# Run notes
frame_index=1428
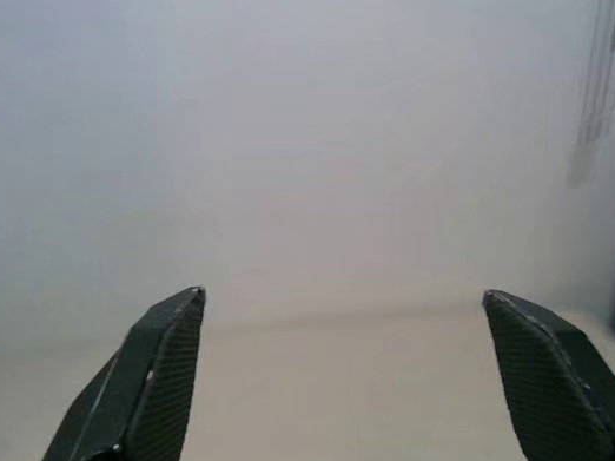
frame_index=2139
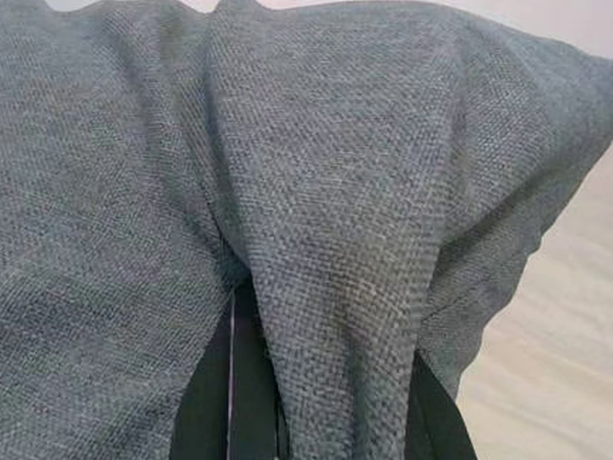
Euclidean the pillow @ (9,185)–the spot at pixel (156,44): 5cm.
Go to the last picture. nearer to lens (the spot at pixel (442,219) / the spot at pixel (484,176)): The spot at pixel (442,219).
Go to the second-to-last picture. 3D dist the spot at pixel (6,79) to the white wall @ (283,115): 49cm.
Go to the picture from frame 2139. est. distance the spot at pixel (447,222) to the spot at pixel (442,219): 1cm.
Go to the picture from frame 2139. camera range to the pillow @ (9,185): 10cm.
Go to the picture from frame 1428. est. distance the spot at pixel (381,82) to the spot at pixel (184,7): 37cm.
